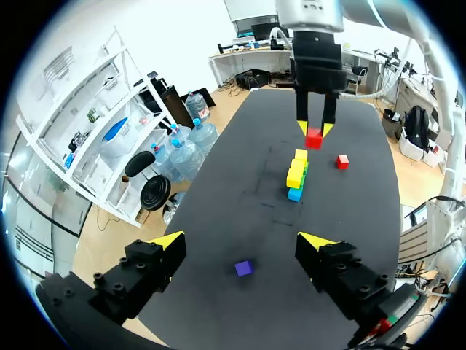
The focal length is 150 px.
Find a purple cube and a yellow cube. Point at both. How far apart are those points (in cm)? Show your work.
Purple cube: at (243, 267), depth ~ 29.1 cm
Yellow cube: at (295, 174), depth ~ 31.8 cm
Offset across the image ~ 23.0 cm
Depth offset = 31.8 - 29.1 = 2.7 cm
Distance = sqrt(offset across the image**2 + depth offset**2) = sqrt(23.0**2 + 2.7**2) = 23.2 cm
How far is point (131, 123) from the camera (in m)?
1.046
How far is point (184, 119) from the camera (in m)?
1.768
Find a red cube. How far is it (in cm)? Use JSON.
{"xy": [314, 138], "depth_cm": 26.4}
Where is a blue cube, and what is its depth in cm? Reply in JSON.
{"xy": [295, 193], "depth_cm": 35.5}
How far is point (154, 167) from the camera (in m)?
1.259
